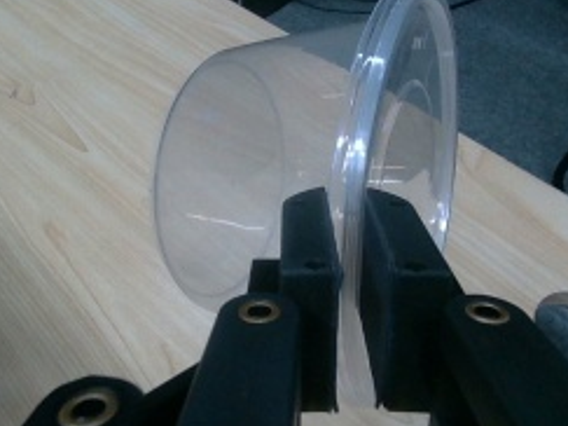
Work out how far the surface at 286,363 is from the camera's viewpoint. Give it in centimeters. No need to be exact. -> 6 centimeters
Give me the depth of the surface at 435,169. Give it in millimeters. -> 193 millimeters
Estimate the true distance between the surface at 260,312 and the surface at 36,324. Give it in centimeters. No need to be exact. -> 26 centimeters
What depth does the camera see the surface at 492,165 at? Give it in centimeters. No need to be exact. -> 35 centimeters
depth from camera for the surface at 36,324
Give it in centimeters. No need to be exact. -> 29 centimeters
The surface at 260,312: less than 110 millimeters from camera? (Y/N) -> Y
